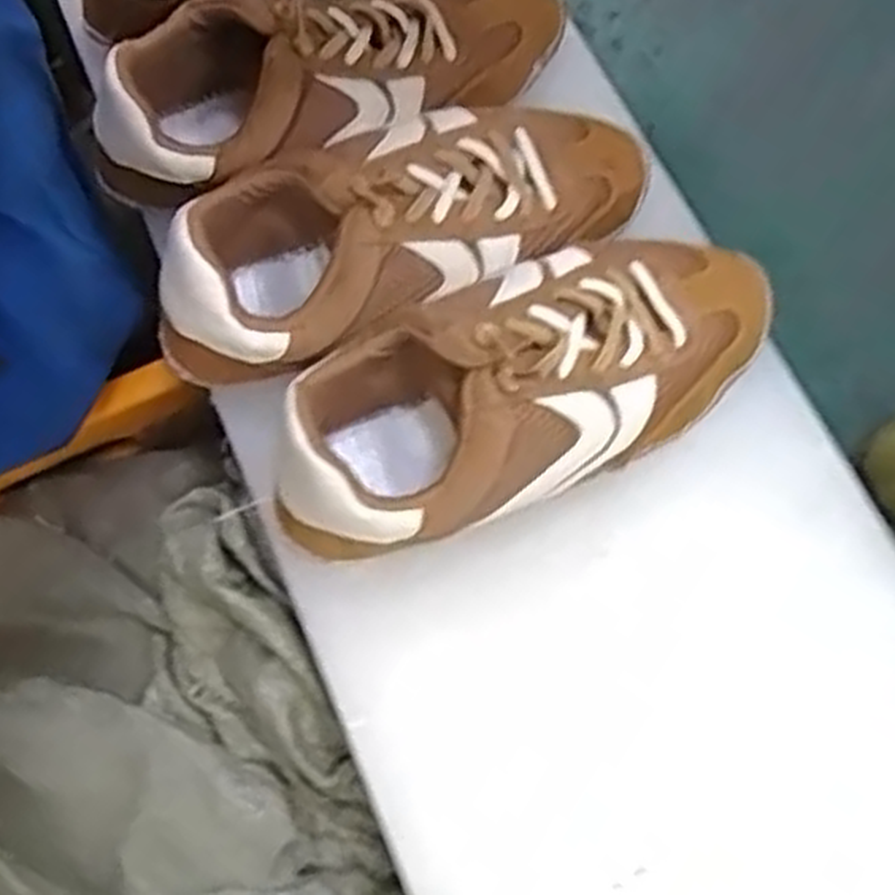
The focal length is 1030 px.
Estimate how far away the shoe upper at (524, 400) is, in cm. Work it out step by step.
Endpoints: (275, 495), (767, 280)
Physical span ≈ 22.3 cm
Span in the image = √((767 - 275)² + (495 - 280)²) = 537 px
Depth = focal length · physical span / span in the image = 1030 · 22.3 / 537 = 42.8 cm
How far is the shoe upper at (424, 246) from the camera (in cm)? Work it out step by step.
Endpoints: (161, 345), (637, 141)
Physical span ≈ 22.8 cm
Span in the image = √((637 - 161)² + (345 - 141)²) = 518 px
Depth = focal length · physical span / span in the image = 1030 · 22.8 / 518 = 45.3 cm
